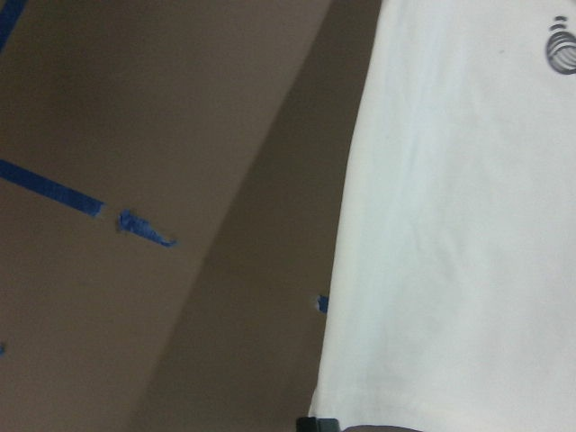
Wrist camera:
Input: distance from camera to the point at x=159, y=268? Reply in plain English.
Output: Close to 25.6 cm.
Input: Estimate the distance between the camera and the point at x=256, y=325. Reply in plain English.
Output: About 26.7 cm from the camera.
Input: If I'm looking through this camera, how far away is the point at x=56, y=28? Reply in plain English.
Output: About 24.4 cm from the camera.
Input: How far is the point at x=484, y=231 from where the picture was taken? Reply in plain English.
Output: It's about 27.3 cm away.
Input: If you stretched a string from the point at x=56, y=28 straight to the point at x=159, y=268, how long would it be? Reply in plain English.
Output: Around 15.4 cm, point to point.
